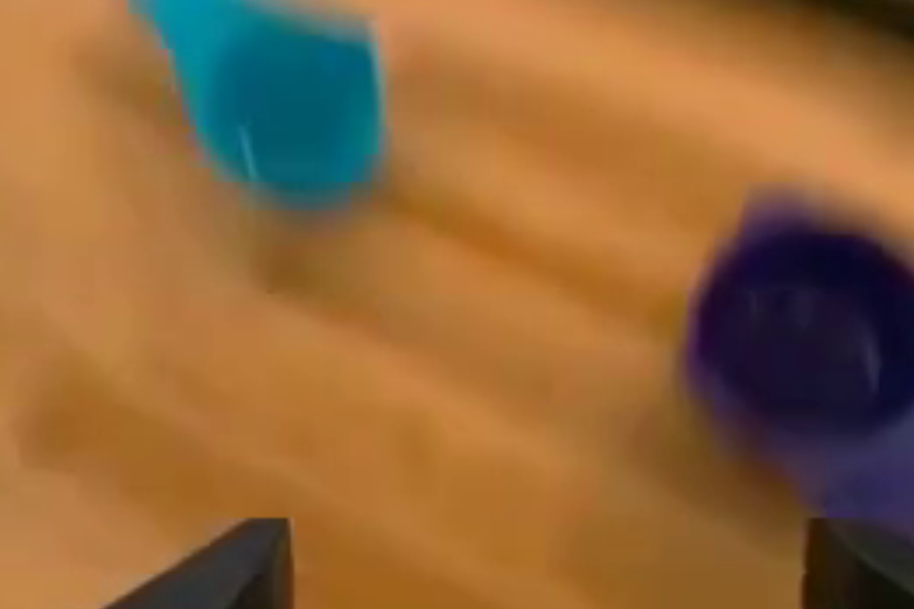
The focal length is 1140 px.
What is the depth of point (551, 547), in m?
0.372
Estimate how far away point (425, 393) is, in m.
0.393
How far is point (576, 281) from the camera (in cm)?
40.0
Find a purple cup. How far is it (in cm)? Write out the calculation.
Location: (821, 323)
Edges: (798, 485), (894, 252)
Apparent span = √((894 - 798)² + (485 - 252)²) = 252 px
Physical span ≈ 7.6 cm
Depth = focal length · physical span / apparent span = 1140 · 7.6 / 252 = 34.4 cm
